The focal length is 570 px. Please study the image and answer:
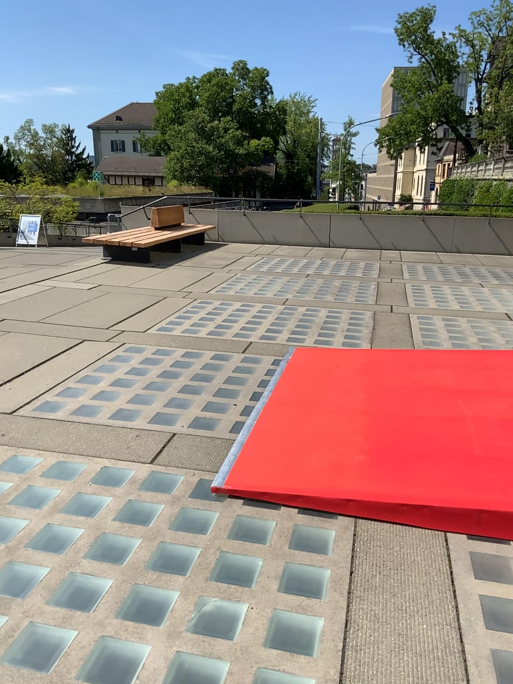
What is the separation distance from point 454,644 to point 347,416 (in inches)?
68.7

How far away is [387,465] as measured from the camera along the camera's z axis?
9.63 feet

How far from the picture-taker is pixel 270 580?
87.7 inches

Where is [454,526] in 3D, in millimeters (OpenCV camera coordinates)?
(881, 850, 2514)

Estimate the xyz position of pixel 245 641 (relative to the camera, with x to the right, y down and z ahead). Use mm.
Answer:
(-33, 1044, 1932)

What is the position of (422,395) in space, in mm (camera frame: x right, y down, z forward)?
(1128, 413, 3840)

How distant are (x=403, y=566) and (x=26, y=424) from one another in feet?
7.94

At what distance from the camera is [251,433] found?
3.42 metres

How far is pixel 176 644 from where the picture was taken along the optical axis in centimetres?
192

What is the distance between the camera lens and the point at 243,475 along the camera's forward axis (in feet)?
9.63

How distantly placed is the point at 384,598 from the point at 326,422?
147 centimetres

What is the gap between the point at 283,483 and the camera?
2812 mm

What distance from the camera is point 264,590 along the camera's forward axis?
2166 mm

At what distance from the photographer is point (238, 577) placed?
7.40ft

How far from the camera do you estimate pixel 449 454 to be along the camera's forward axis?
9.89 ft
